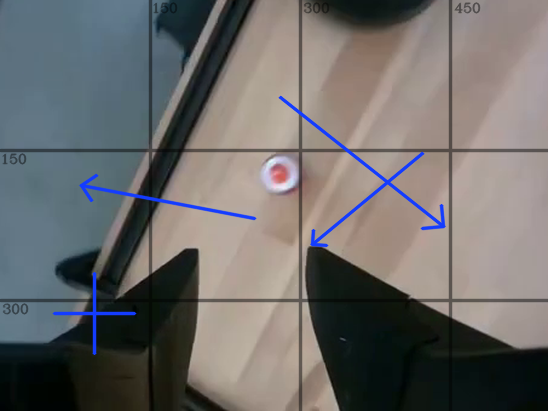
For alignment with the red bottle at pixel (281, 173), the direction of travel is right.
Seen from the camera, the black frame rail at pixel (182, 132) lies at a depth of 0.42 meters.
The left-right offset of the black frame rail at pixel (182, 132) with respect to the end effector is 0.05 meters left.
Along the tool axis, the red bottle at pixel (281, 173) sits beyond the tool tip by 0.28 meters.
